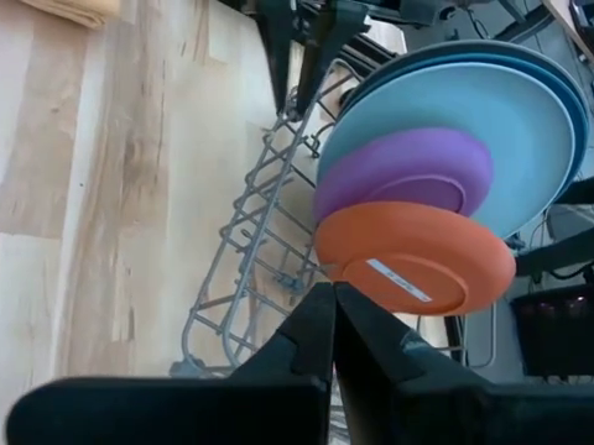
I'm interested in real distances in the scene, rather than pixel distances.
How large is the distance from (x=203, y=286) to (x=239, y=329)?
0.186 feet

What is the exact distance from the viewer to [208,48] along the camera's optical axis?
0.480 metres

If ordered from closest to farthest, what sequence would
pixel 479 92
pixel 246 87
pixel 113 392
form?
pixel 113 392
pixel 479 92
pixel 246 87

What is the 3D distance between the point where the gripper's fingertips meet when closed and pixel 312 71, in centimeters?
22.7

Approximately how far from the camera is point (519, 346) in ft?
7.562

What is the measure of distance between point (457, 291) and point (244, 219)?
22.8cm

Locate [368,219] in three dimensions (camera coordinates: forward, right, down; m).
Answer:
(0.317, 0.056, -0.002)

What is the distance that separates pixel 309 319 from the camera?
3.09 inches

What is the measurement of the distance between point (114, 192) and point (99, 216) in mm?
28

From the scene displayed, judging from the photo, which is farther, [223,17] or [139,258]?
[223,17]

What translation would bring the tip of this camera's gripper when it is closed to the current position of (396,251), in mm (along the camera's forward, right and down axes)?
(207, 69, 4)

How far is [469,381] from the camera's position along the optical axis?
0.056 m

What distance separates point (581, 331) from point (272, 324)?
2.312 metres

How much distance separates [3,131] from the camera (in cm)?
31.8

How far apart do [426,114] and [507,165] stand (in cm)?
8.8

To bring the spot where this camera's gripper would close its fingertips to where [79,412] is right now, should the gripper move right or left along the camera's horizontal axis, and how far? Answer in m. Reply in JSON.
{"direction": "left", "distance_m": 0.029}

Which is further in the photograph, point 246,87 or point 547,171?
point 246,87

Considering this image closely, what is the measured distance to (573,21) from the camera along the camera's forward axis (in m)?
2.320

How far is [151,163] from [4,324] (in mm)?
183

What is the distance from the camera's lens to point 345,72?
0.644 metres

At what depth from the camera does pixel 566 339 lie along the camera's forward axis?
214.5 centimetres

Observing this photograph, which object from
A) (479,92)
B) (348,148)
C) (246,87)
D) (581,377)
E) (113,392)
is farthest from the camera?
(581,377)

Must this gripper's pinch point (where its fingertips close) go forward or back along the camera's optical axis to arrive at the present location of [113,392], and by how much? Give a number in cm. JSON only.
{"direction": "back", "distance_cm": 7.5}

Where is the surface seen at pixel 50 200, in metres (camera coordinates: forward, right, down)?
(0.325, -0.203, -0.018)

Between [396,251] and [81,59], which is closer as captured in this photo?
[396,251]

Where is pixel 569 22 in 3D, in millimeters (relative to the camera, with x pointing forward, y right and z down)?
(2276, 1550, -1136)

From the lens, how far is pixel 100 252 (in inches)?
13.34
